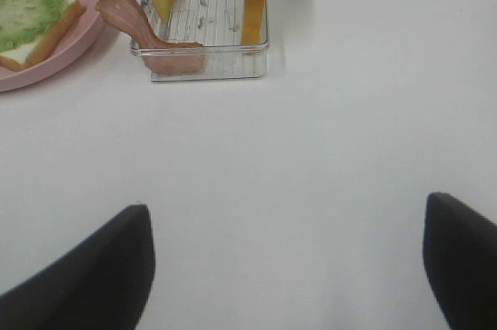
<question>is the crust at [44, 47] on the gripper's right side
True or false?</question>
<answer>False</answer>
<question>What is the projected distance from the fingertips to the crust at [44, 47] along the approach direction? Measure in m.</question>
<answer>Approx. 0.371 metres</answer>
